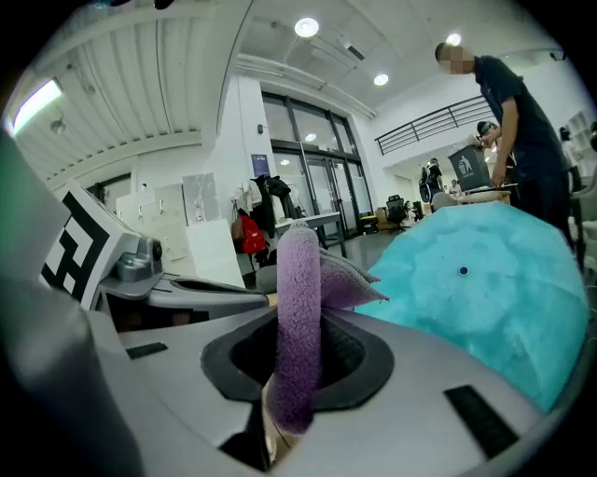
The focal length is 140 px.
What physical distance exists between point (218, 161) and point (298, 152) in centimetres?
195.0

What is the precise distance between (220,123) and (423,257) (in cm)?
274.1

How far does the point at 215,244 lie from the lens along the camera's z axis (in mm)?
1536

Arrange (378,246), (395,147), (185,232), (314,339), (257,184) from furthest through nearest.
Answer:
(395,147)
(378,246)
(257,184)
(185,232)
(314,339)

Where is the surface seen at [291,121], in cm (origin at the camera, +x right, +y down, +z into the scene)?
(-25.9, -309.4, 315.4)

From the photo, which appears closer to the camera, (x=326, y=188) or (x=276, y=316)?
(x=276, y=316)

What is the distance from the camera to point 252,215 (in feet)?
6.843

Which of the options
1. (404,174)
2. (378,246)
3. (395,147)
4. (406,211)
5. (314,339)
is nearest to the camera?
(314,339)

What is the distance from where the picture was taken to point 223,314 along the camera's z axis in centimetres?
9.0

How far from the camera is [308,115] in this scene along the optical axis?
3.503 metres

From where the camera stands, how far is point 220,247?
5.129 ft

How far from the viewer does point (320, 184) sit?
11.567ft

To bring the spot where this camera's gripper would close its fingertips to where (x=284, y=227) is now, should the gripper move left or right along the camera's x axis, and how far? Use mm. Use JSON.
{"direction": "left", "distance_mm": 178}

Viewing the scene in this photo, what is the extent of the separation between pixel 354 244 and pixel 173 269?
3444 mm

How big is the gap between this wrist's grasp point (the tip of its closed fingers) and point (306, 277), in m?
0.033

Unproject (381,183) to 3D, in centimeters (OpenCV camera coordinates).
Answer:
(293.0, -197.7, 459.1)

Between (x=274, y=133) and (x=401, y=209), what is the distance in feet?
12.613

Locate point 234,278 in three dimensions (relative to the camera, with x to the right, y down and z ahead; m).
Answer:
(-0.824, 0.512, 1.615)

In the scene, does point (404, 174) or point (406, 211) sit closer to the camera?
point (406, 211)

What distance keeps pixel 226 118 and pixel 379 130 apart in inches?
222.53

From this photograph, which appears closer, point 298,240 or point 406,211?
point 298,240

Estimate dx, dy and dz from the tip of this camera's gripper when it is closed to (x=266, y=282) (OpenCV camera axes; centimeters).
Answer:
(-24.1, 27.5, 85.7)

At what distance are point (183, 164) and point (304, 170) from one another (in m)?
2.543

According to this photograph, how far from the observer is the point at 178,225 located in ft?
4.499

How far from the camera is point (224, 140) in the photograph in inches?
79.62

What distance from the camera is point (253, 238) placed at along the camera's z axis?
5.885ft

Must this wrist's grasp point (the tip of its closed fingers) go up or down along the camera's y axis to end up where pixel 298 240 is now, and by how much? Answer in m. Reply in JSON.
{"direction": "up", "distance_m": 0.050}
